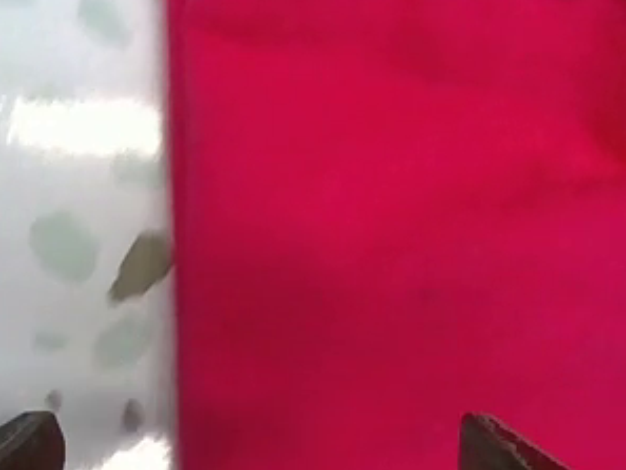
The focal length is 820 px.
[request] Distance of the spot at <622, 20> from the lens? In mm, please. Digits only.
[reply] 244
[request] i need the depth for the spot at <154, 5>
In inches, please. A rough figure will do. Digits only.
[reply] 8
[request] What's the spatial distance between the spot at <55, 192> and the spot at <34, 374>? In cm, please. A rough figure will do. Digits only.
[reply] 4
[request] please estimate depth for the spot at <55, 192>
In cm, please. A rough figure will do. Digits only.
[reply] 20
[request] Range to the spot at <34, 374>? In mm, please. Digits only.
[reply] 200
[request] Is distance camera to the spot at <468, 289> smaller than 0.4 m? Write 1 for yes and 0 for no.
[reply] 1
